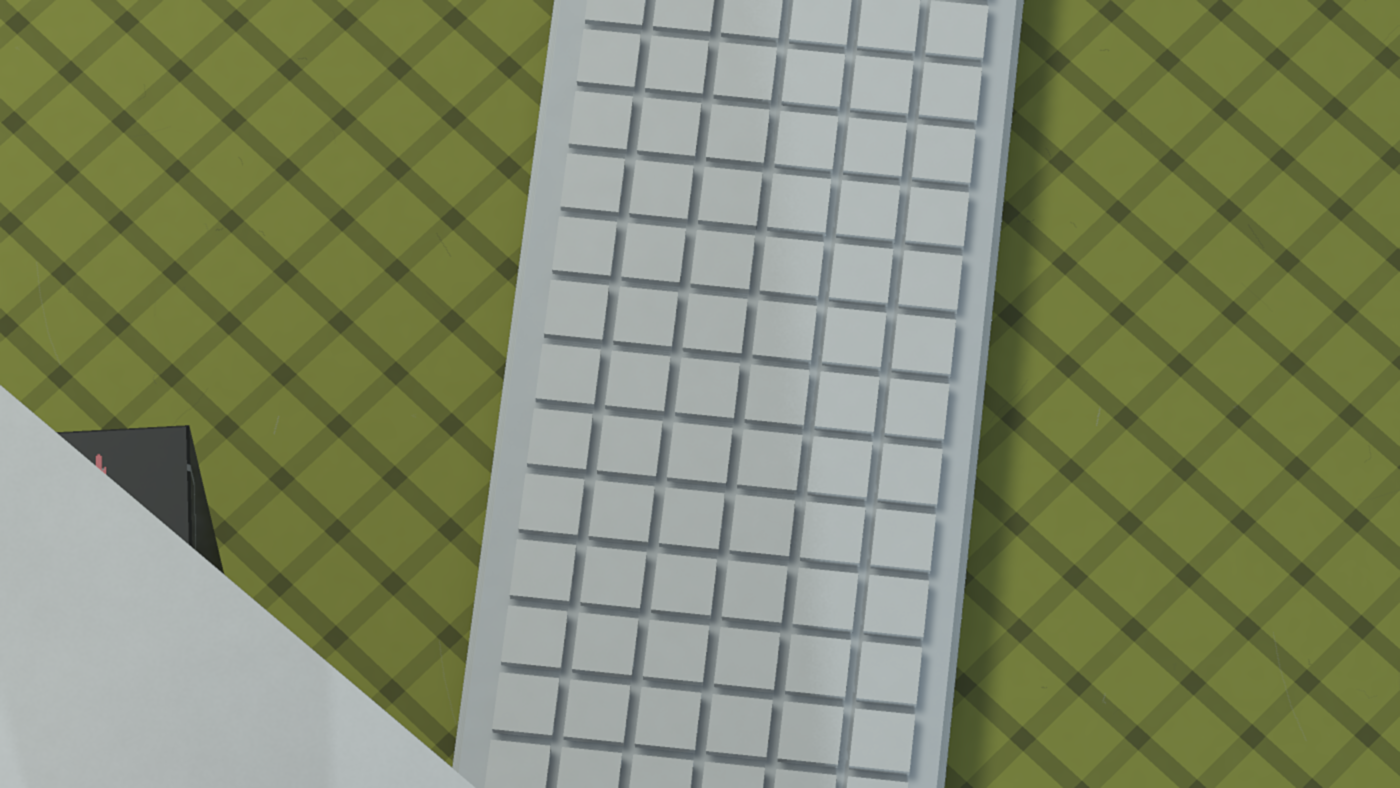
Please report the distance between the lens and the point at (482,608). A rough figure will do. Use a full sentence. The point at (482,608) has a depth from the camera of 1.6 meters.
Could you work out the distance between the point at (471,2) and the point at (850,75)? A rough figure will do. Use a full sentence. Measured point to point, the point at (471,2) and the point at (850,75) are 0.1 meters apart.
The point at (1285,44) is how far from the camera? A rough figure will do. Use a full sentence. Relative to the camera, the point at (1285,44) sits at a depth of 1.7 meters.
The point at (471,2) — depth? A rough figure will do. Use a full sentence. From where the picture was taken, the point at (471,2) is about 1.7 meters away.
